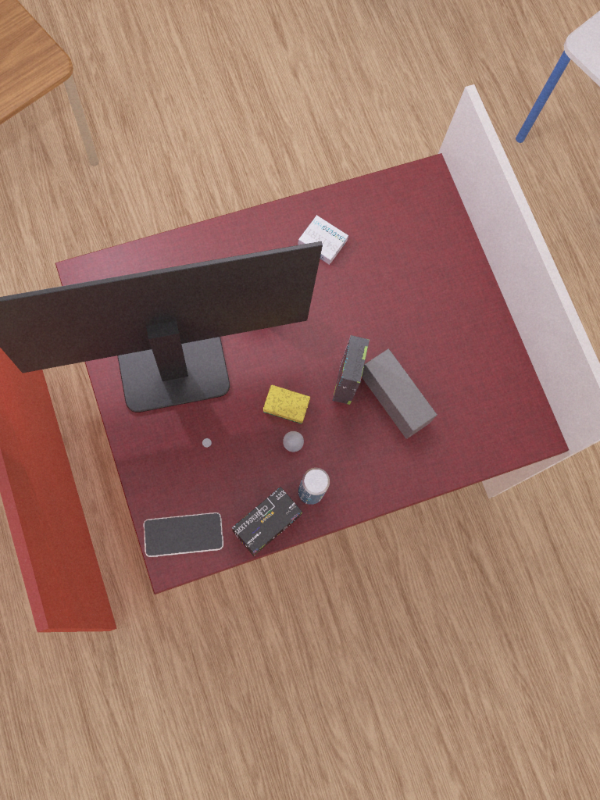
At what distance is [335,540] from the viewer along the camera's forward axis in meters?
2.359

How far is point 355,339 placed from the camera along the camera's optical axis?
166.6 cm

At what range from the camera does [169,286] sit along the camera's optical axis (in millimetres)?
1385

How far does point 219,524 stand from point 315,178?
4.386ft

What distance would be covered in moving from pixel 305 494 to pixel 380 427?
24.7 centimetres

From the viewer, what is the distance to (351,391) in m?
1.710

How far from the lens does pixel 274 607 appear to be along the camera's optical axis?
230.2 centimetres

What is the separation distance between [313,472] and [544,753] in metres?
1.184

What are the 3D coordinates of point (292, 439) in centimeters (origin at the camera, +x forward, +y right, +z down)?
(173.6, -1.5, 8.0)

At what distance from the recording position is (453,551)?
7.782 ft

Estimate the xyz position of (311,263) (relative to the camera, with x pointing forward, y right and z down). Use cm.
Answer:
(142.3, 1.9, -22.7)

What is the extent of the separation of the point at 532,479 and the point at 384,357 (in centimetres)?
89.7

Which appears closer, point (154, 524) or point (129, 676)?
point (154, 524)

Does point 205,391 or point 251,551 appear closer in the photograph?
point 251,551

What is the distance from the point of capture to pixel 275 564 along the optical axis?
2332mm

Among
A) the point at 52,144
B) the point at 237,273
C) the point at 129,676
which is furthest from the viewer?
the point at 52,144

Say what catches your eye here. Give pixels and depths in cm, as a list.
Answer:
- block (398, 394): 173.9 cm
- box (328, 237): 187.6 cm

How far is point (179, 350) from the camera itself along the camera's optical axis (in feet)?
5.306
